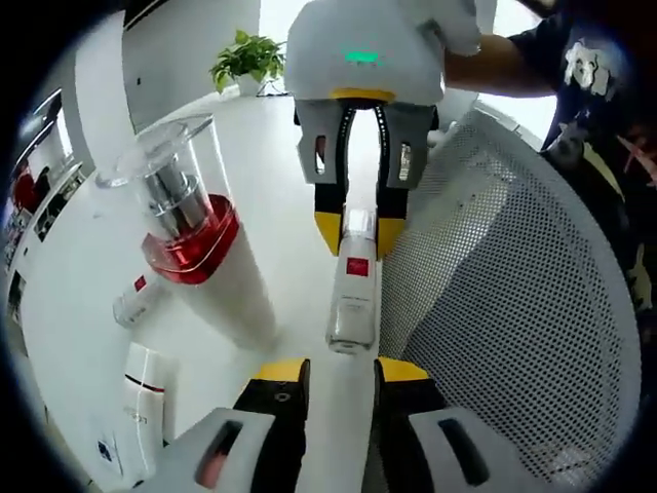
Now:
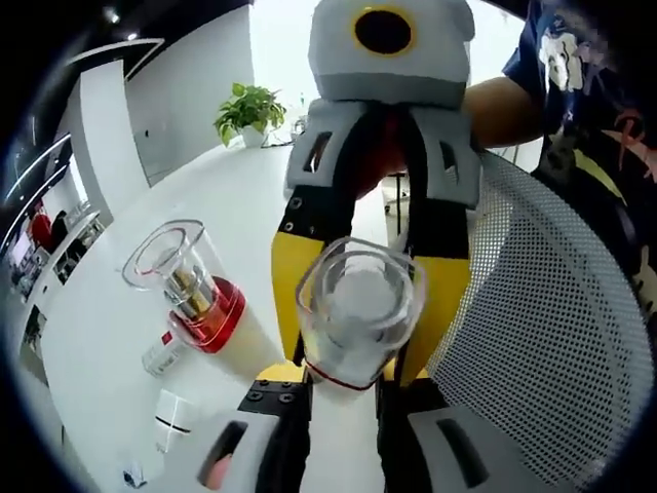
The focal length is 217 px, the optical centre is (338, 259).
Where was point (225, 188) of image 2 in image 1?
[215, 132]
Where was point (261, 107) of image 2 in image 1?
[262, 56]
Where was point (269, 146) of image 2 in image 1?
[265, 95]
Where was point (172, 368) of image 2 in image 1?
[145, 317]
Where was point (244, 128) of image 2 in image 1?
[242, 76]
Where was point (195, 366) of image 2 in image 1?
[170, 315]
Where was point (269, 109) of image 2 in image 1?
[270, 59]
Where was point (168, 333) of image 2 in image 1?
[142, 278]
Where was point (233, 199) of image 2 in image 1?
[223, 142]
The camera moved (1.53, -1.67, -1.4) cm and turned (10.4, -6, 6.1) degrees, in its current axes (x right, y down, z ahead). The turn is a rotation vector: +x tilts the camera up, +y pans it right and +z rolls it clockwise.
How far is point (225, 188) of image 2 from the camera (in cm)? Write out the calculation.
In image 1: (215, 132)
Lens distortion: too large to triangulate
Estimated depth ≈ 54.1 cm
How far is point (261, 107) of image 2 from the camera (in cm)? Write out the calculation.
In image 1: (262, 56)
Lens distortion: too large to triangulate
Estimated depth ≈ 80.7 cm
